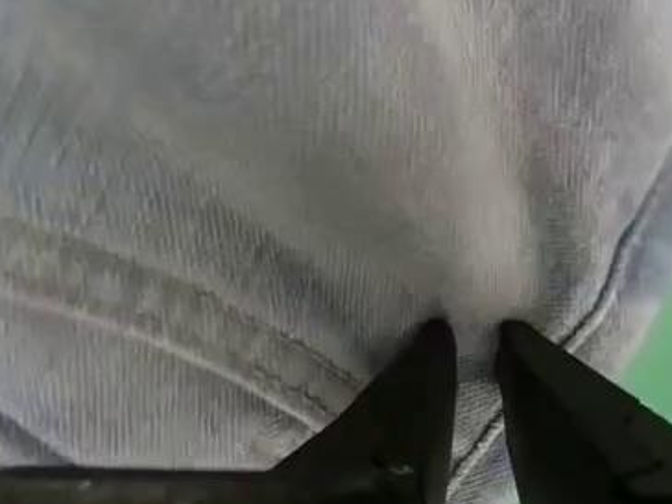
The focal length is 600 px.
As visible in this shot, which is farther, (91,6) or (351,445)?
(91,6)

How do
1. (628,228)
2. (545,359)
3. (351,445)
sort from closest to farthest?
(351,445), (545,359), (628,228)

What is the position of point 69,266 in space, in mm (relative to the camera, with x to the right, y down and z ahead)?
(-40, 2, 96)

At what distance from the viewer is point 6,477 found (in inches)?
1.50

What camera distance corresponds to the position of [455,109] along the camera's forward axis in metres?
0.099

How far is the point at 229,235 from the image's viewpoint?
9.8 centimetres

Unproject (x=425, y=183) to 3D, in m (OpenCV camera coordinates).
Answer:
(0.015, -0.012, 0.101)

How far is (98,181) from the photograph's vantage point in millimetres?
94

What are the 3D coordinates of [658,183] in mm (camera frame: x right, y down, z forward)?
(65, -14, 113)

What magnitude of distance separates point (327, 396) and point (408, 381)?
31mm

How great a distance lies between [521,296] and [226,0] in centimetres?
7.2

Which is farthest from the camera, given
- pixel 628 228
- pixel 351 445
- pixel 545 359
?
pixel 628 228

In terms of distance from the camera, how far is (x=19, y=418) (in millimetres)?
103

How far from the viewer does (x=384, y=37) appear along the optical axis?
94 mm

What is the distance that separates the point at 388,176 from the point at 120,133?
4.1cm

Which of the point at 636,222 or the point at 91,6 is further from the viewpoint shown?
the point at 636,222

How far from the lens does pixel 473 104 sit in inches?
3.93

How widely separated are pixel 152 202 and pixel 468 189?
52 millimetres

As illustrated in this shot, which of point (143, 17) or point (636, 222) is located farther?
point (636, 222)

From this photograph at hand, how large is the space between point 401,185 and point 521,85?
0.092 feet

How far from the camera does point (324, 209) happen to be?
0.099 meters

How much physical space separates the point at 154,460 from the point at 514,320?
0.222ft

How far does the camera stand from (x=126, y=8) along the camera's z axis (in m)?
0.088
